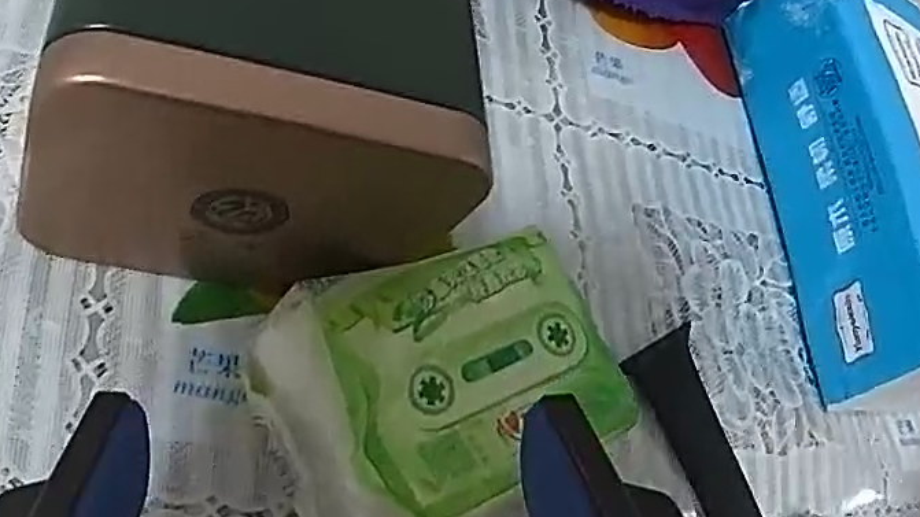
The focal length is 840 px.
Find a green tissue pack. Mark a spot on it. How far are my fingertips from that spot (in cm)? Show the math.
Where the fingertips would meet: at (333, 418), depth ≈ 13.1 cm
Green tissue pack: at (398, 381), depth ≈ 15.4 cm
Forward = object depth - fingertip depth = 15.4 - 13.1 = 2.3 cm
Right of the fingertips ≈ 1.2 cm
Down from the fingertips ≈ -0.1 cm
Distance = √(forward² + right² + down²) = √(2.3² + 1.2² + (-0.1)²) = 2.6 cm
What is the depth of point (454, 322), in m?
0.164
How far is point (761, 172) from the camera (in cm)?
27.7
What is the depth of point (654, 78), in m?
0.272
